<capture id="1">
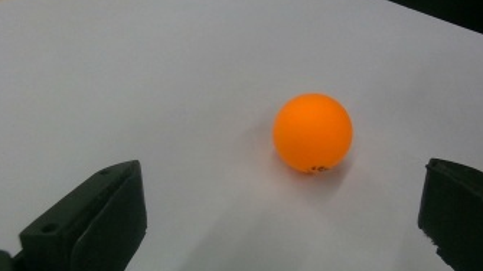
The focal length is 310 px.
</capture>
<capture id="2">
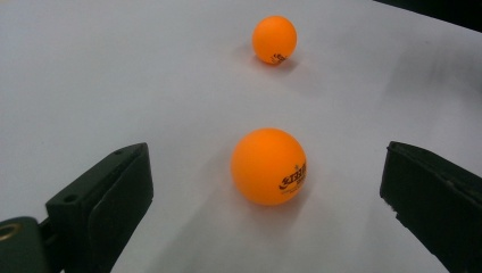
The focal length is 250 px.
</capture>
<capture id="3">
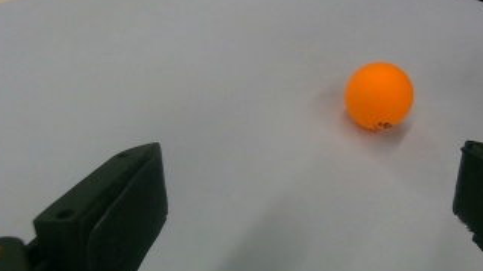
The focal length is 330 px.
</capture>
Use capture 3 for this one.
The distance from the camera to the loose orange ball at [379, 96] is 7 inches.
